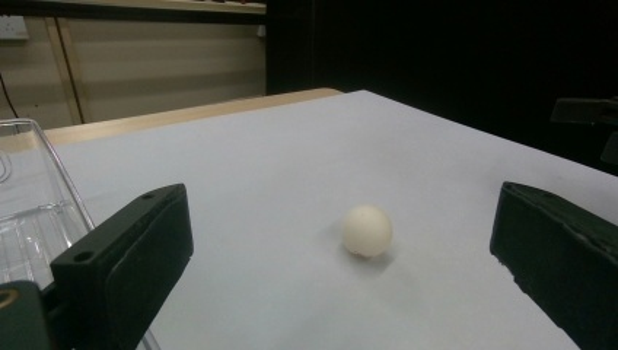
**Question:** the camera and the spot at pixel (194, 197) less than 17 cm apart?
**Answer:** No.

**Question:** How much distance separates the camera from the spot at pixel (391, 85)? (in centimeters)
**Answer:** Roughly 107.2 cm.

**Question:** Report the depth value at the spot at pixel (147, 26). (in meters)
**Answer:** Estimated at 1.351 m.

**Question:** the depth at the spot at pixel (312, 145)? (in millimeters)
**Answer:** Approximately 417 mm.

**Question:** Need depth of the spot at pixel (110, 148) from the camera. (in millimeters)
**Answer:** About 347 mm from the camera.

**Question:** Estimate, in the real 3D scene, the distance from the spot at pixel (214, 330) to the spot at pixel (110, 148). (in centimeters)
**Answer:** Just about 26.2 cm.

